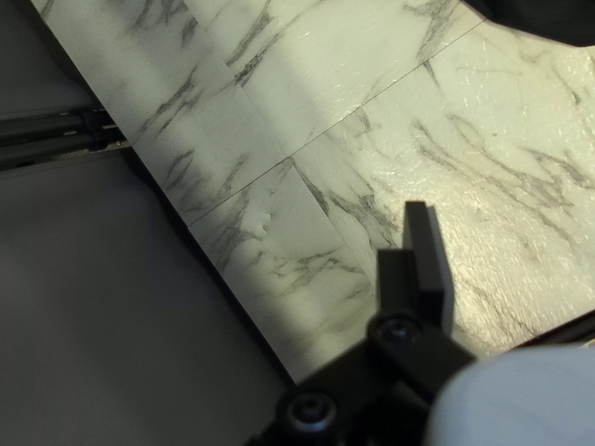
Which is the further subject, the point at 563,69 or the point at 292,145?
the point at 292,145

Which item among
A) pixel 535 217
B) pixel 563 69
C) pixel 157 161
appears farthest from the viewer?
pixel 157 161

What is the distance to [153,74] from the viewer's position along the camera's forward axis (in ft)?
2.098

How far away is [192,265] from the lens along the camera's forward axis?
0.676 meters

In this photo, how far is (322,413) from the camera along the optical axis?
0.091m

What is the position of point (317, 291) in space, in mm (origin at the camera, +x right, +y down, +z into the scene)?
(25, 80, 641)

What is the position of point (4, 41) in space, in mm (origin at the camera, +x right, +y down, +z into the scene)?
(-309, -193, 627)

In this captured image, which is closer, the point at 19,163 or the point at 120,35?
the point at 19,163

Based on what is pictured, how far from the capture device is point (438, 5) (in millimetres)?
523

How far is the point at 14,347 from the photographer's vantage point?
1.514ft

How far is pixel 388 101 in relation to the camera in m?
0.561

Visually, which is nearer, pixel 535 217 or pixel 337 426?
pixel 337 426

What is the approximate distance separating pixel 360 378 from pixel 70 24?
667 millimetres

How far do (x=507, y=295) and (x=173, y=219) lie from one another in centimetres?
39.7

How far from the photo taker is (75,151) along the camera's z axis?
0.634 meters

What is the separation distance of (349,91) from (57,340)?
14.04 inches

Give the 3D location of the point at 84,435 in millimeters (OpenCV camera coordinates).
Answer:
(-170, 171, 465)

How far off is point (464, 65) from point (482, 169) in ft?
0.343

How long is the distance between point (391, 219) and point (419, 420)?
49.5cm

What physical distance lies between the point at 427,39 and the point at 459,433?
0.522m

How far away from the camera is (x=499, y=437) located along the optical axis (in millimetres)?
64

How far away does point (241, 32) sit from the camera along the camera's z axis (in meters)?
0.594

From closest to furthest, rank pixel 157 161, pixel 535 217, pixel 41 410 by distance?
pixel 41 410 → pixel 535 217 → pixel 157 161
